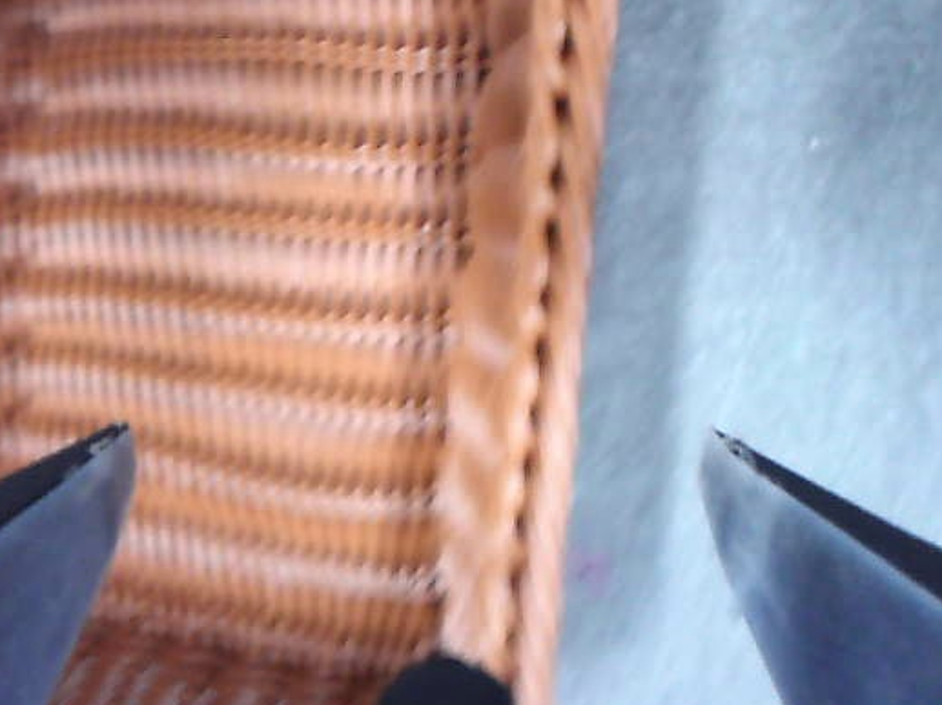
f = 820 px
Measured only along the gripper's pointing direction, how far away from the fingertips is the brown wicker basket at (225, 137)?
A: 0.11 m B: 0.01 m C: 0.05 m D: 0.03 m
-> A: 0.11 m
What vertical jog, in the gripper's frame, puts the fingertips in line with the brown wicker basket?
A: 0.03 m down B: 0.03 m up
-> B: 0.03 m up
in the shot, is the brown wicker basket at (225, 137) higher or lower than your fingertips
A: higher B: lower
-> A: higher
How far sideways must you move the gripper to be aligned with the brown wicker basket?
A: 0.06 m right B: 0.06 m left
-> B: 0.06 m left
